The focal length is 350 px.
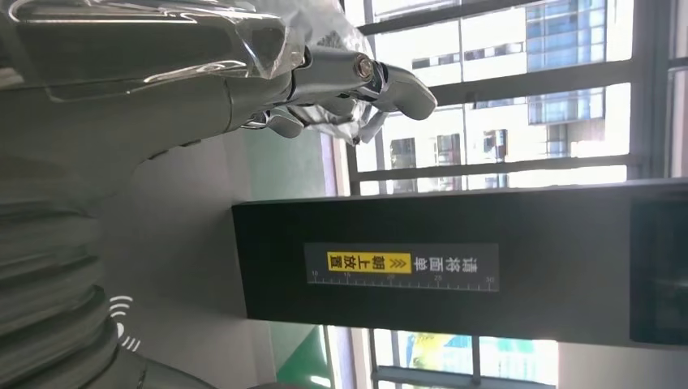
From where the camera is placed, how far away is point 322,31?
11.42 inches
